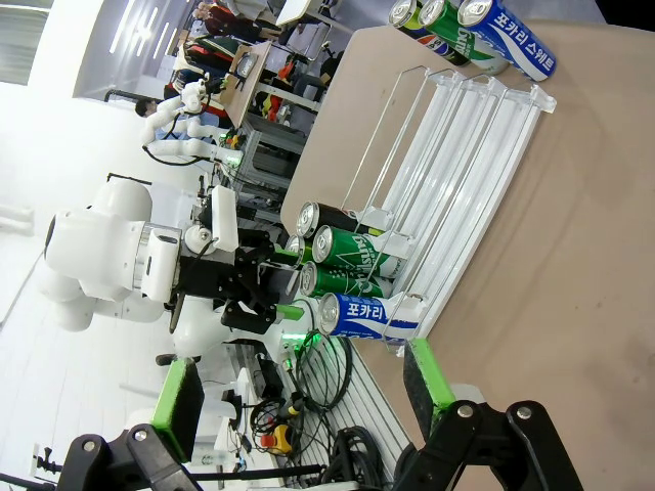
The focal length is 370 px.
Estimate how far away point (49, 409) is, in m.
2.06
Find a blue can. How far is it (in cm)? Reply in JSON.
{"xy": [485, 17], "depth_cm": 30.7}
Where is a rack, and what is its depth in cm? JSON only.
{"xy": [476, 123], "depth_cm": 46.5}
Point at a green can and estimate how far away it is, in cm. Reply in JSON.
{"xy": [349, 251], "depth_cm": 49.1}
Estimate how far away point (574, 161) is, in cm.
33.4
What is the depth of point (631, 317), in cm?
25.4
